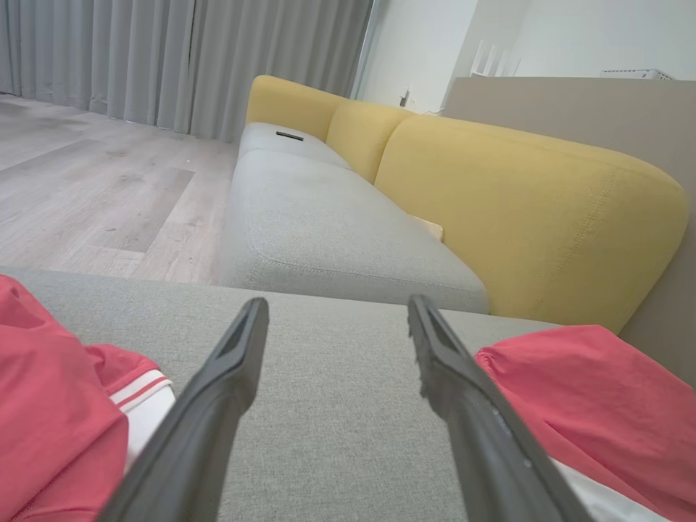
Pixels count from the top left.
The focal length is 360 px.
[request] delta depth the spot at [20, 220] vs the mustard-yellow padded backrest at [524, 203]? I need it in millimetres. Number only.
[reply] 299
[request] Please verify whether the lens is less than 1000 mm from the spot at [197, 174]. Answer yes or no.
[reply] No
[request] Does the camera see the spot at [9, 497] at a greater distance than the spot at [630, 122]? Answer yes or no.
[reply] No
[request] What depth does the camera see the spot at [196, 248] at? I need it in millimetres. Number only.
[reply] 1303
